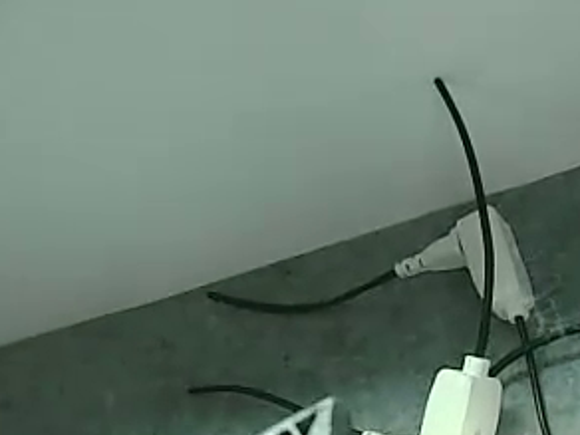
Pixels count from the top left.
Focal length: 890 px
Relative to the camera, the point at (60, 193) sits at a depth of 47.6 cm.
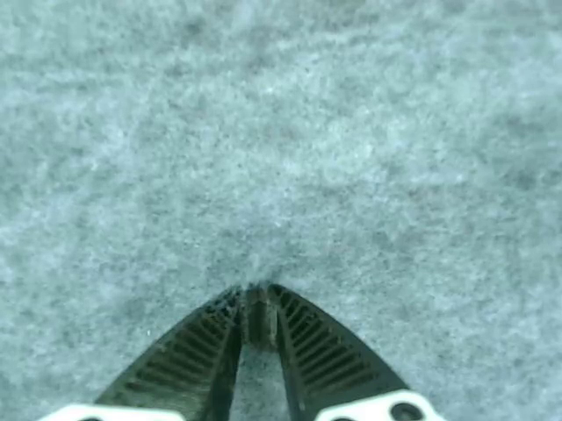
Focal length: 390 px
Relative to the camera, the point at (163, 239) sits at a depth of 11.8 cm.
